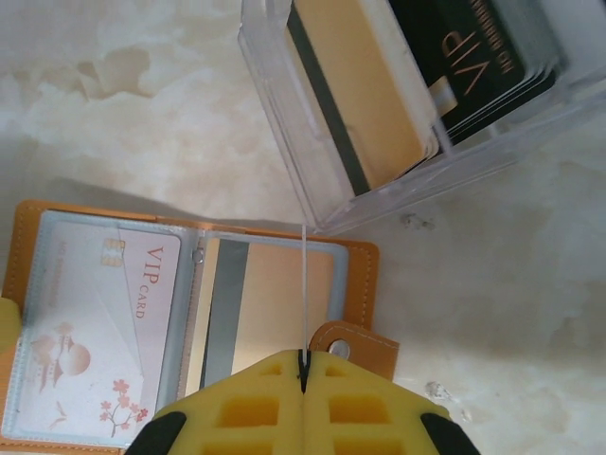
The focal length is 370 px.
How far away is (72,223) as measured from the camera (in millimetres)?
160

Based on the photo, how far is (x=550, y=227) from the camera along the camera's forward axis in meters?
0.153

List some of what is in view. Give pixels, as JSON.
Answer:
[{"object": "thin sheet", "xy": [303, 284]}]

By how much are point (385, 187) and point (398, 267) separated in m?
0.049

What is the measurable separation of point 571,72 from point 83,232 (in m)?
0.183

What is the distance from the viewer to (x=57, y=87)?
189 millimetres

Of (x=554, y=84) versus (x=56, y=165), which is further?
(x=56, y=165)

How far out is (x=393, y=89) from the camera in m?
0.112

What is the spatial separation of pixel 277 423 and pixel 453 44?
0.372 ft

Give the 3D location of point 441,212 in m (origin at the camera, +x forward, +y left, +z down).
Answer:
(0.159, -0.059, -0.008)

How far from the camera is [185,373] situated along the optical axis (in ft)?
0.516

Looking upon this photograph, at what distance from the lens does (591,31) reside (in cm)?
9.8

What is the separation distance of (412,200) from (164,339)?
12.1 cm

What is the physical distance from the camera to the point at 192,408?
65 millimetres

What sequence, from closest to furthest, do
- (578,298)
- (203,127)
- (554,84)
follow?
(554,84) → (578,298) → (203,127)

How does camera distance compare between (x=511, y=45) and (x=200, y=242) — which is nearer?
(x=511, y=45)

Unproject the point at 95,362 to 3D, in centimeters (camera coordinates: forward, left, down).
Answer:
(15.7, 8.8, 5.6)

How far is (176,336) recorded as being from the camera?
0.159 metres
